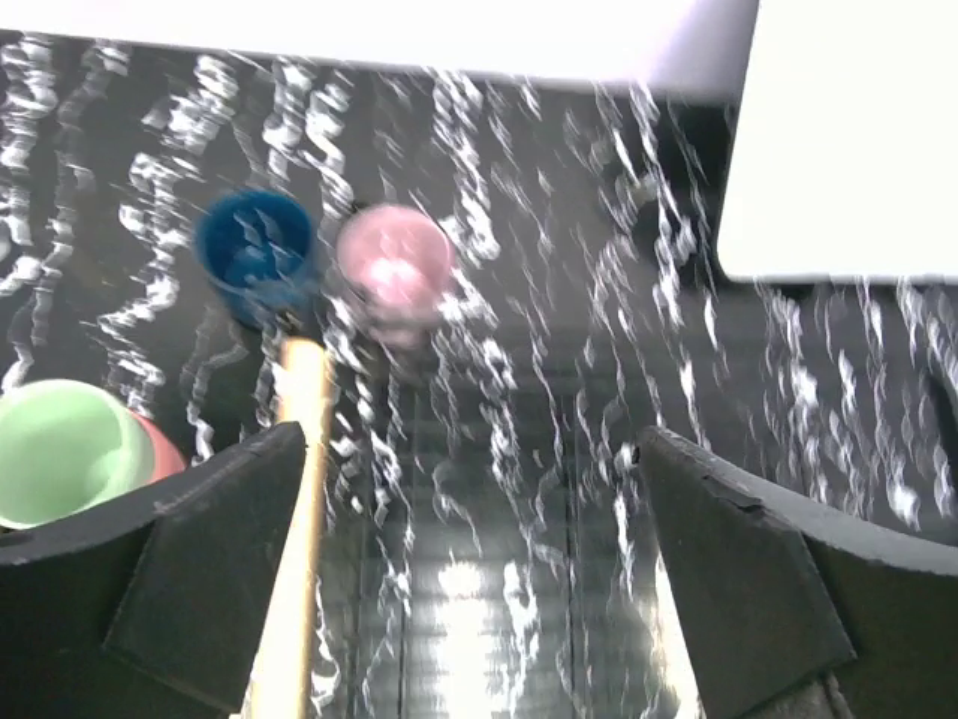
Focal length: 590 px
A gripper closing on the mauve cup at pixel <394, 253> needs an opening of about 90 mm.
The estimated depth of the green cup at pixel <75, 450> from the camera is 365 mm.
